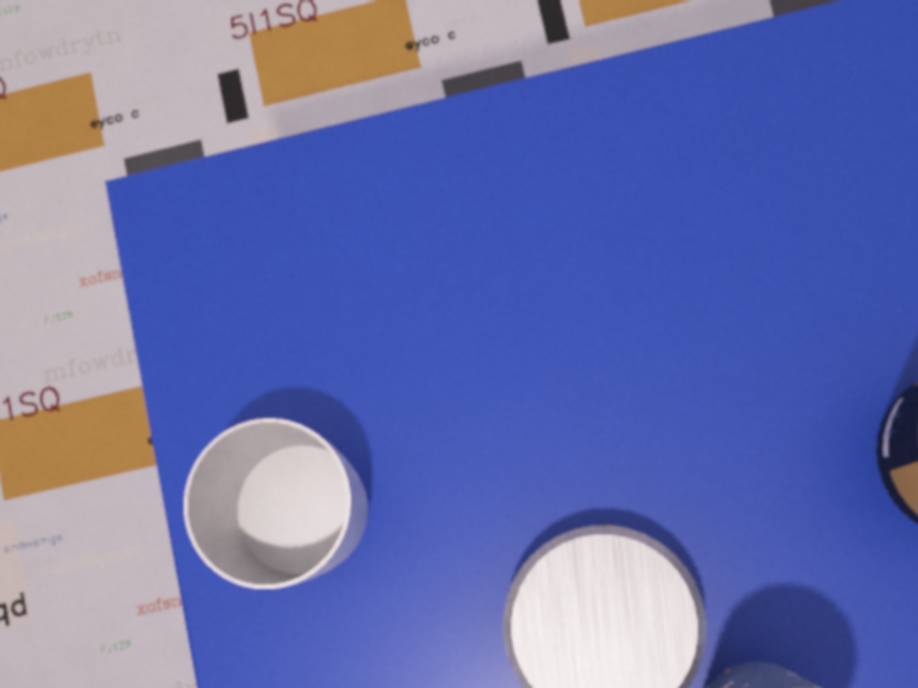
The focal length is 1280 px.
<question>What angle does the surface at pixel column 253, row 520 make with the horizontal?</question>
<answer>0°</answer>
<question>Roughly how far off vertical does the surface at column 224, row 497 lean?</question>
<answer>5°</answer>
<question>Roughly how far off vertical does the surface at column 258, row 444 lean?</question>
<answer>5°</answer>
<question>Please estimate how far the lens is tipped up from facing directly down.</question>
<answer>12°</answer>
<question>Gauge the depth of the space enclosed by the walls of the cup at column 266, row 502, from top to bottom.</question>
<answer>6 centimetres</answer>
